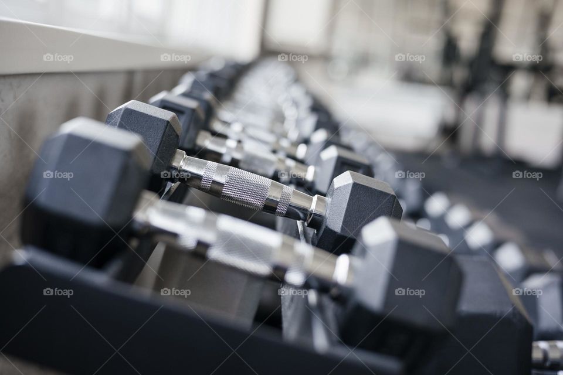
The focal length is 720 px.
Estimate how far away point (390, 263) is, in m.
0.394
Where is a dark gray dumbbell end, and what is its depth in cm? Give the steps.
Pixel: (406, 275)
Endpoints: (362, 231), (453, 321)
Apparent size = √((453 - 362)² + (321 - 231)²) = 128 px
Actual size ≈ 7.1 cm
Distance = focal length × actual size / apparent size = 720 × 7.1 / 128 = 39.9 cm
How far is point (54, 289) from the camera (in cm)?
37.7
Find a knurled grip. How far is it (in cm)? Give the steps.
Pixel: (248, 190)
Endpoints: (170, 163), (323, 214)
Apparent size = √((323 - 170)² + (214 - 163)²) = 161 px
Actual size ≈ 12.8 cm
Distance = focal length × actual size / apparent size = 720 × 12.8 / 161 = 57.2 cm
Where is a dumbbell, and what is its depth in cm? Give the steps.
Pixel: (229, 241)
Endpoints: (32, 177), (454, 304)
Apparent size = √((454 - 32)² + (304 - 177)²) = 441 px
Actual size ≈ 24.4 cm
Distance = focal length × actual size / apparent size = 720 × 24.4 / 441 = 39.8 cm
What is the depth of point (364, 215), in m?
0.539
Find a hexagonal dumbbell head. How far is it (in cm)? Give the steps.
Pixel: (85, 190)
Endpoints: (56, 252), (112, 129)
Apparent size = √((112 - 56)² + (252 - 129)²) = 135 px
Actual size ≈ 7.3 cm
Distance = focal length × actual size / apparent size = 720 × 7.3 / 135 = 38.9 cm
